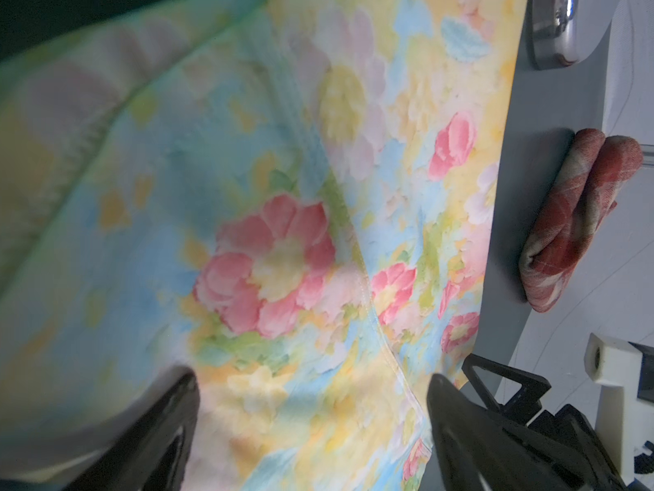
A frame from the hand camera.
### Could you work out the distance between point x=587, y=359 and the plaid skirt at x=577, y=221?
20.8 centimetres.

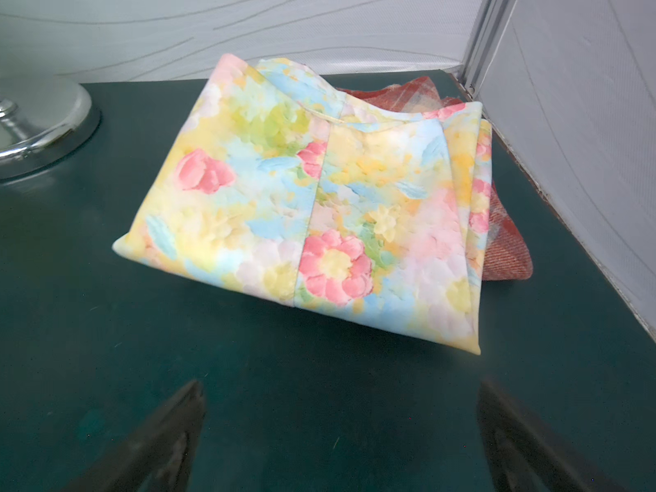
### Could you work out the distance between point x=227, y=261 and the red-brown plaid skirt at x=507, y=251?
20.6 centimetres.

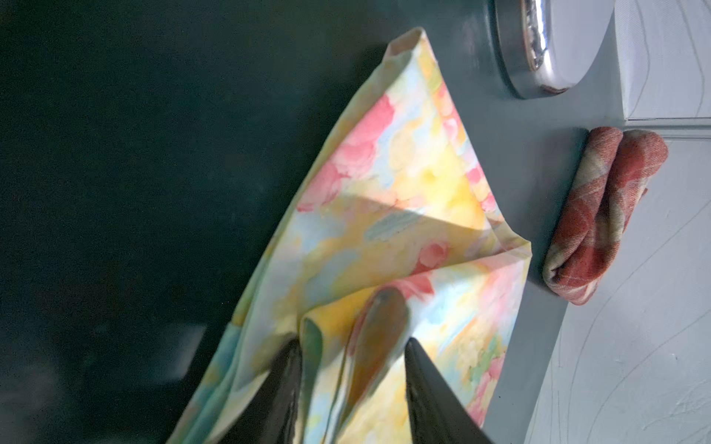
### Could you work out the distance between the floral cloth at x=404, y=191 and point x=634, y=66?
52.1 centimetres.

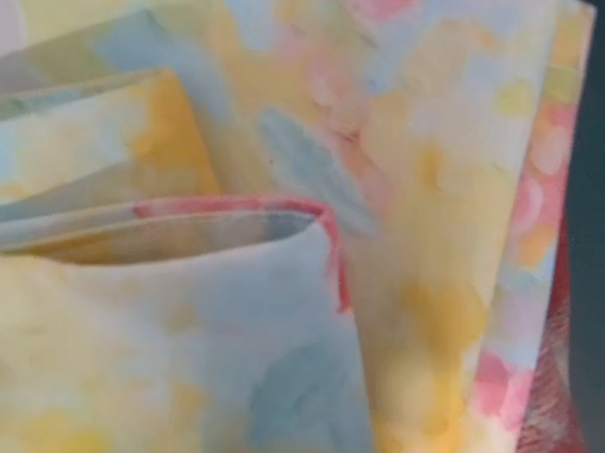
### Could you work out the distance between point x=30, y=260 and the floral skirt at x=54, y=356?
1.6 centimetres.

